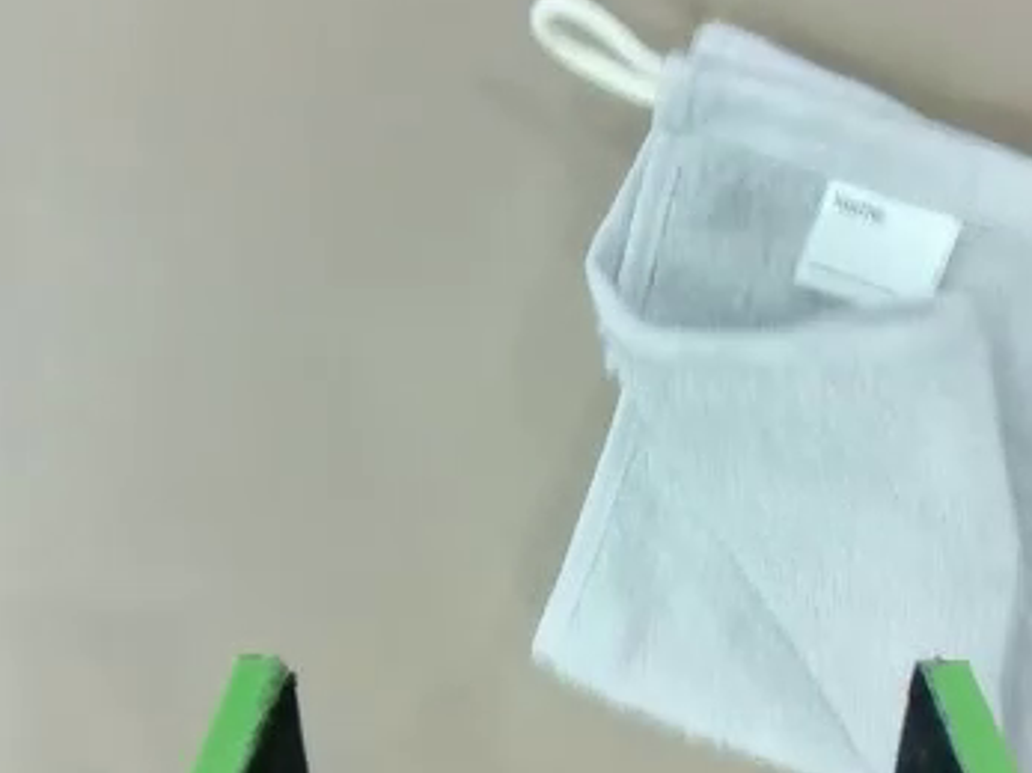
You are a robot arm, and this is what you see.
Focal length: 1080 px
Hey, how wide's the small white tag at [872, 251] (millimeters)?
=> It's about 30 millimeters across.
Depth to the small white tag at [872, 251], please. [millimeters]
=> 233 millimeters, roughly.
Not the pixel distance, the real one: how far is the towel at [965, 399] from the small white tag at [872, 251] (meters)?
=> Somewhere around 0.039 meters.
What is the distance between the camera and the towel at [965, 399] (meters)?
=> 0.230 meters or so.
